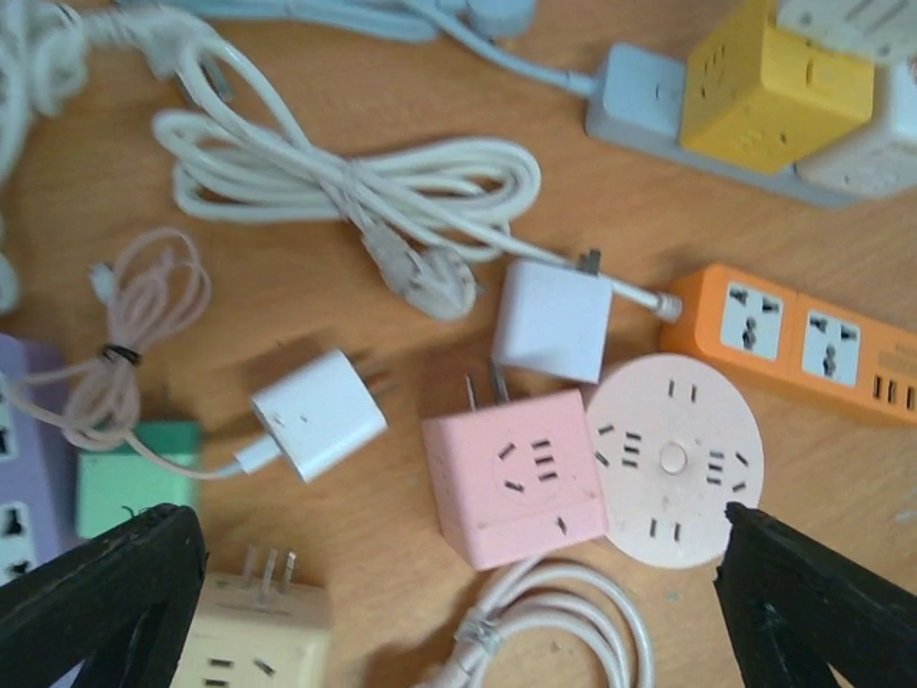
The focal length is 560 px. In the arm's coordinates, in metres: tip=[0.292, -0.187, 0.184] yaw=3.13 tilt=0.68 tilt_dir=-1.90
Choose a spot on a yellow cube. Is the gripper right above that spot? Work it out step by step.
Yellow cube: at (768, 96)
Where the gripper would land: (368, 479)
Offset right in the picture ≈ 0.157 m
Offset up in the picture ≈ 0.166 m
Picture right, in the arm's axes = (cos(yaw), sin(yaw)) = (cos(3.13), sin(3.13)) = (-1.000, 0.012)
Picture up, in the arm's axes = (-sin(yaw), cos(yaw)) = (-0.012, -1.000)
Move = offset right × picture right + offset up × picture up = 0.157 × (-1.000, 0.012) + 0.166 × (-0.012, -1.000) = (-0.159, -0.164) m
New position = tip + move = (0.292, -0.187) + (-0.159, -0.164) = (0.133, -0.351) m
Distance to move = √((-0.159)² + (-0.164)²) = 0.228 m
Lined up (within 0.02 m)? 0.228 ≥ 0.02, so no
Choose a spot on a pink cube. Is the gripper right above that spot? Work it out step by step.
Pink cube: at (513, 473)
Where the gripper would land: (368, 479)
Offset right in the picture ≈ 0.050 m
Offset up in the picture ≈ 0.006 m
Picture right, in the arm's axes = (cos(yaw), sin(yaw)) = (cos(3.13), sin(3.13)) = (-1.000, 0.012)
Picture up, in the arm's axes = (-sin(yaw), cos(yaw)) = (-0.012, -1.000)
Move = offset right × picture right + offset up × picture up = 0.050 × (-1.000, 0.012) + 0.006 × (-0.012, -1.000) = (-0.050, -0.005) m
New position = tip + move = (0.292, -0.187) + (-0.050, -0.005) = (0.242, -0.192) m
Distance to move = √((-0.050)² + (-0.005)²) = 0.050 m
Lined up (within 0.02 m)? 0.050 ≥ 0.02, so no
